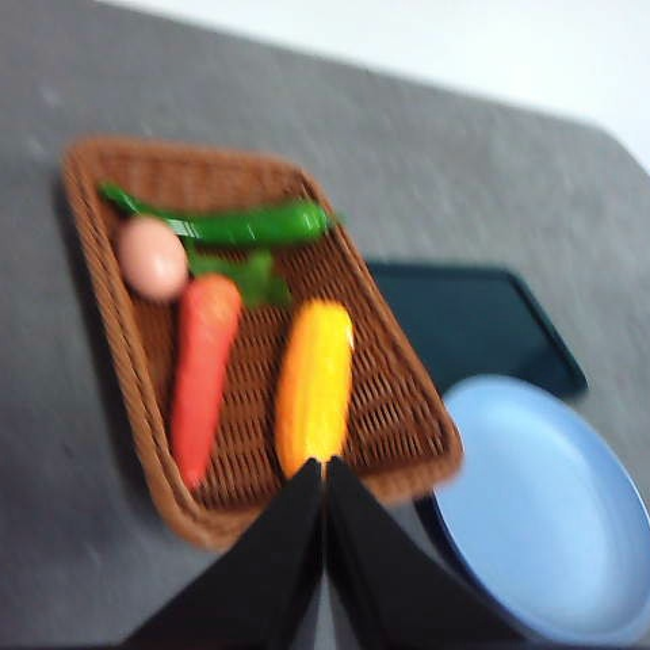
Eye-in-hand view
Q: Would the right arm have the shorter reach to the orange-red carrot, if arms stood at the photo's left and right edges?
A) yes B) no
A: B)
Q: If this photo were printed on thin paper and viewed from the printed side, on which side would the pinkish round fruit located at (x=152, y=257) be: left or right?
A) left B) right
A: A)
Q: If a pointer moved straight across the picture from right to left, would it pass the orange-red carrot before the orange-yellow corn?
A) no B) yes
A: A)
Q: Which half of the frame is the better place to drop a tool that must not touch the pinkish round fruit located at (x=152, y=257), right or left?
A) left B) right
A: B)
